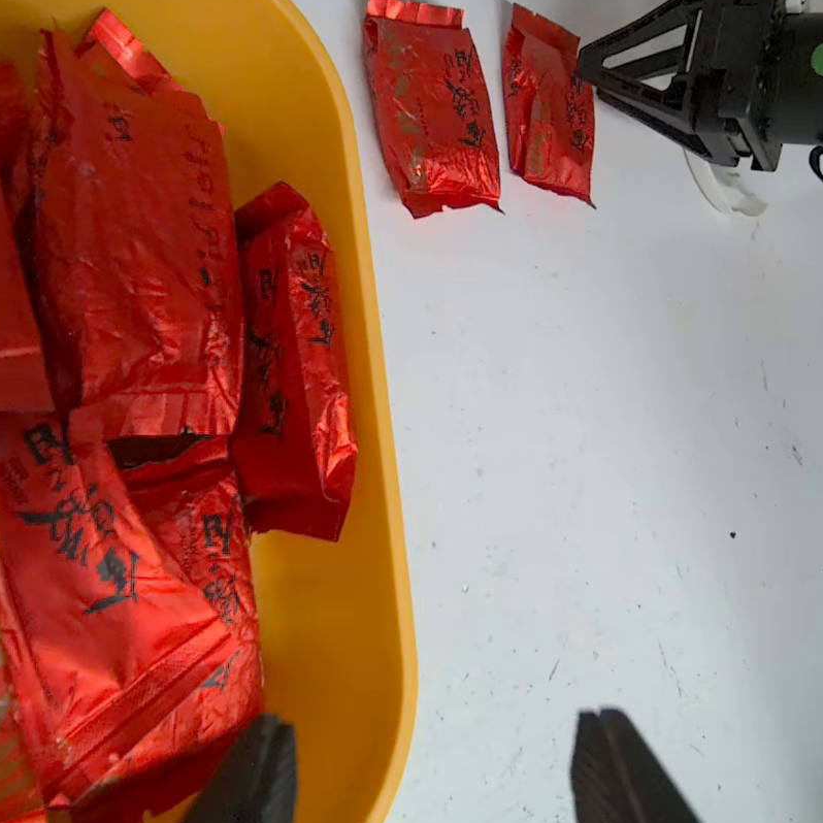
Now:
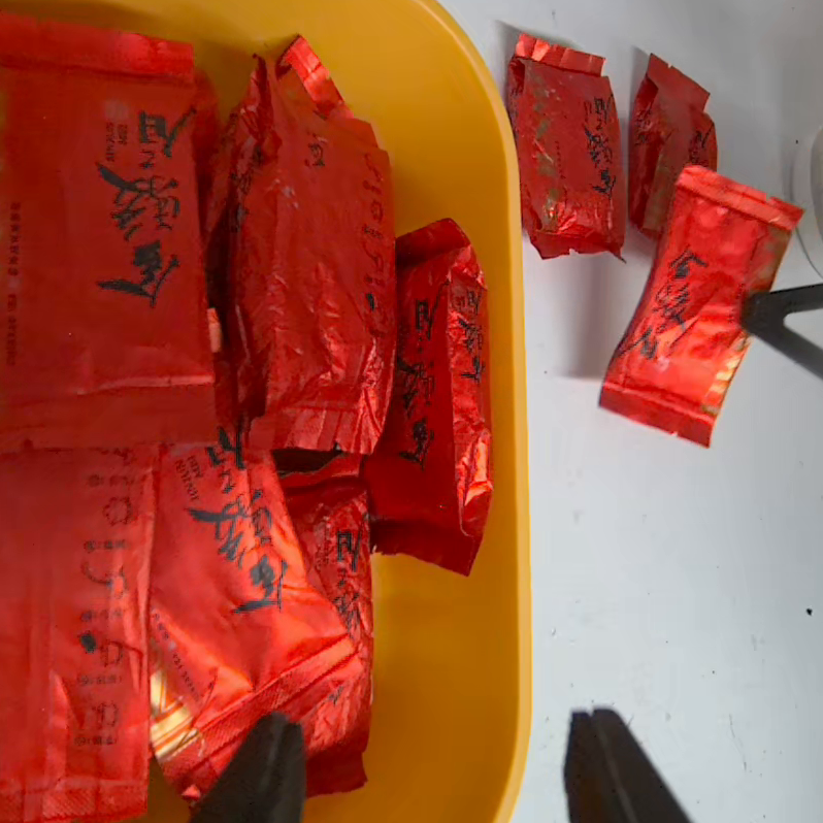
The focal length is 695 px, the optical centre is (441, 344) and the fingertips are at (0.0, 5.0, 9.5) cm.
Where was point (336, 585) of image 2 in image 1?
[207, 571]
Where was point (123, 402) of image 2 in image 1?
out of view
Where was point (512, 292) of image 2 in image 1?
[357, 248]
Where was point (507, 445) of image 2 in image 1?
[367, 403]
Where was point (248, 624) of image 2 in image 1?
[102, 622]
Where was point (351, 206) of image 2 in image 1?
[171, 180]
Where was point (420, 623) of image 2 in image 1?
[304, 597]
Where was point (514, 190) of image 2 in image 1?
[358, 148]
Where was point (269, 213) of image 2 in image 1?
[66, 194]
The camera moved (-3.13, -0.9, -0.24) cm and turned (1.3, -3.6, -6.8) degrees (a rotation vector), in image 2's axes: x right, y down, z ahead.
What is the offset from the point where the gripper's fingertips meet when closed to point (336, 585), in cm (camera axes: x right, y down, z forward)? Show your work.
In image 1: (207, 571)
Lens distortion: small
Corrected for the turn = (207, 571) rotated by (-1.3, 3.6, 6.8) degrees = (227, 557)
Shift in x = 227 - 336 = -109 px
Pixels from centre = 227 - 441 = -214 px
Depth = (focal length * move right - pixels from centre * move ahead) / shift = (695 * (-3.13) - (-214) * (-0.24)) / (-109) = (-2175.35 - 51.36) / (-109) = -2226.71 / (-109) = 20.4 cm
Right of the camera: about -3.1 cm
Down from the camera: about 6.7 cm
Offset = (right, down, depth) - fingertips = (-3.1, 6.7, 20.4) - (0.0, 5.0, 9.5) = (-3.1, 1.7, 10.9) cm
Is that point where the fingertips would close? no
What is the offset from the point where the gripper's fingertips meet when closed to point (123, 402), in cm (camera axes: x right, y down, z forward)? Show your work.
In image 1: out of view, so can't triangulate
Estimated depth: about 15.0 cm
Right of the camera = (x - centre x) * depth / focal length = (123 - 441) * 15.0 / 695 = -6.9 cm
Down from the camera = (y - centre y) * depth / focal length = (402 - 344) * 15.0 / 695 = 1.3 cm
Offset = (right, down, depth) - fingertips = (-6.9, 1.3, 15.0) - (0.0, 5.0, 9.5) = (-6.9, -3.7, 5.5) cm
Is that point where the fingertips would close? no
